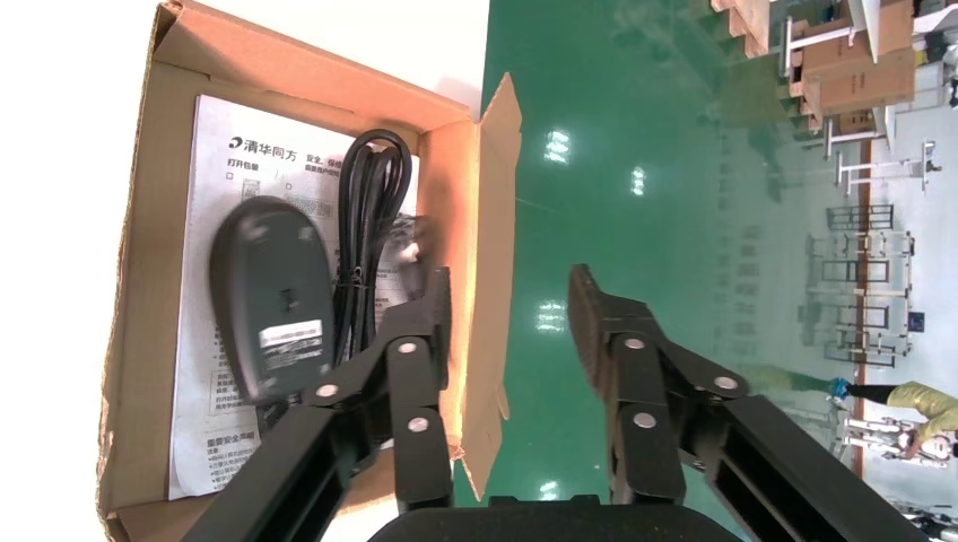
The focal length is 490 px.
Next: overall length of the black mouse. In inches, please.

4.3 inches

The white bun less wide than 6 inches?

This photo doesn't show any white bun.

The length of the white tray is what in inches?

This image doesn't seem to have a white tray in it.

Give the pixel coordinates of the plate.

This photo doesn't show any plate.

